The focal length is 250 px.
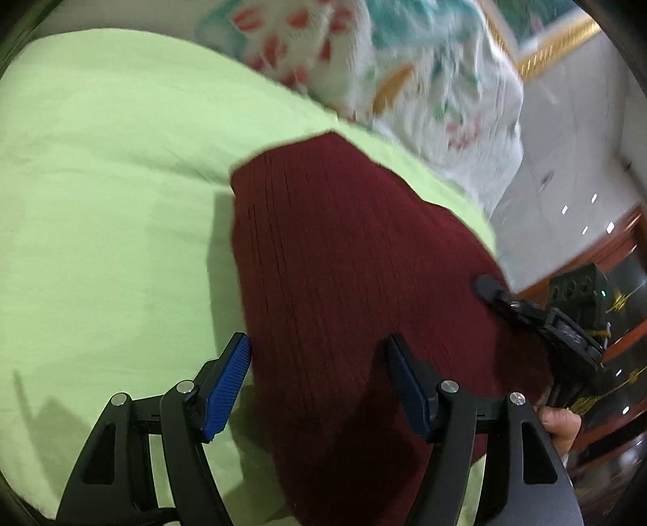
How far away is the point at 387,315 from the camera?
12.6 cm

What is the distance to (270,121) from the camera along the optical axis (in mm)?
239

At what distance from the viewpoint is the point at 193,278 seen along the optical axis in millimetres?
148

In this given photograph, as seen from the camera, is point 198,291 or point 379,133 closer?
point 198,291

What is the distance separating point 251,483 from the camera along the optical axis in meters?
0.111

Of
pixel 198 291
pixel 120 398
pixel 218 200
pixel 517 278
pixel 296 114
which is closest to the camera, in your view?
pixel 120 398

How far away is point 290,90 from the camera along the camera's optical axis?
0.298m

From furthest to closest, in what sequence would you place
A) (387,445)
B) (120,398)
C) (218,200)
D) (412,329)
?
1. (218,200)
2. (412,329)
3. (387,445)
4. (120,398)

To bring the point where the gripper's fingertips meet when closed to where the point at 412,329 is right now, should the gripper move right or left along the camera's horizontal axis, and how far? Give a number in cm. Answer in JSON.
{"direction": "right", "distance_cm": 5.2}

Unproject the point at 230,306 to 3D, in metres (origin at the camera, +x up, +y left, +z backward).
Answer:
(-0.022, 0.058, -0.158)

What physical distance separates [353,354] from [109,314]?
0.443ft

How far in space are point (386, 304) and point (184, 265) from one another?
12.6cm

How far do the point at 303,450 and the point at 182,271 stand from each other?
0.416 feet

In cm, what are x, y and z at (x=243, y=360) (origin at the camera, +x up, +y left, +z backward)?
(-4.1, 3.5, -11.0)

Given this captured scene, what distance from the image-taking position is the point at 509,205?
1.091 meters

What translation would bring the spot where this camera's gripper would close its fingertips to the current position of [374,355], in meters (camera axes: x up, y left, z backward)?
(-0.005, -0.028, 0.014)

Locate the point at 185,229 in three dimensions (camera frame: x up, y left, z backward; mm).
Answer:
(30, 92, -156)

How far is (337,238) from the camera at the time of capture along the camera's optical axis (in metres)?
0.137

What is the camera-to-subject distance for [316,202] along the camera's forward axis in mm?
144

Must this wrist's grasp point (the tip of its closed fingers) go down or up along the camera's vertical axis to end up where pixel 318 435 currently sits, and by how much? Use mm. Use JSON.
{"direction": "down", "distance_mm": 42}

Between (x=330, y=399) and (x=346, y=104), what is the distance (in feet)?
1.295

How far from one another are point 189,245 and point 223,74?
8.85 inches

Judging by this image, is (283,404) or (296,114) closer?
(283,404)

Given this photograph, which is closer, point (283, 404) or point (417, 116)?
point (283, 404)

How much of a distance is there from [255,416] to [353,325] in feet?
0.269

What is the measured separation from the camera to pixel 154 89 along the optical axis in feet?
0.500

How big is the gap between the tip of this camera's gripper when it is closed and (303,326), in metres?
0.015
